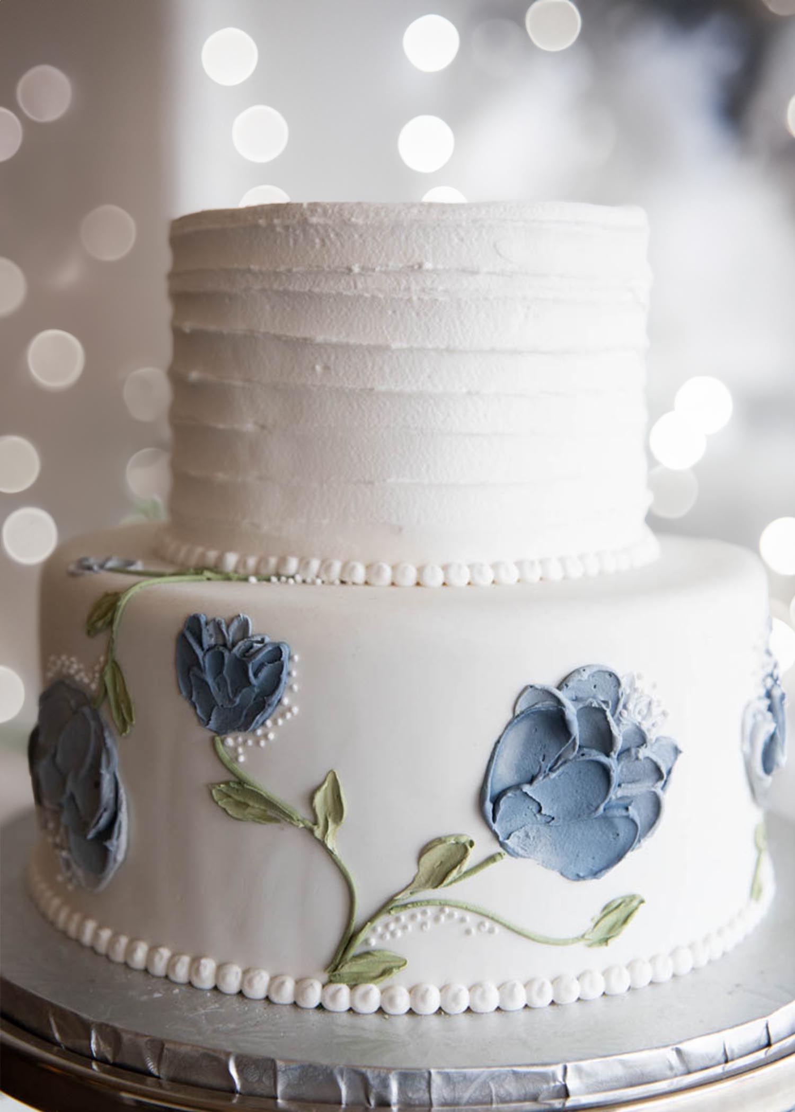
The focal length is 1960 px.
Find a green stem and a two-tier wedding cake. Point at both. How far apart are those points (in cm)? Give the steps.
Green stem: at (306, 826), depth ≈ 58.2 cm
Two-tier wedding cake: at (409, 637), depth ≈ 57.3 cm
Difference across the image ≈ 6.4 cm
Depth difference = 58.2 − 57.3 = 0.9 cm
Distance = √(difference across the image² + depth difference²) = √(6.4² + 0.9²) = 6.5 cm
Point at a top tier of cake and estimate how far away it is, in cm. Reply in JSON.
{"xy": [410, 391], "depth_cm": 60.1}
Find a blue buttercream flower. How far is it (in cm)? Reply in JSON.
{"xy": [578, 774], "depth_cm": 58.4}
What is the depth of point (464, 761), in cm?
57.6
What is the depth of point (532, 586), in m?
0.61
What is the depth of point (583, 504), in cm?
62.7
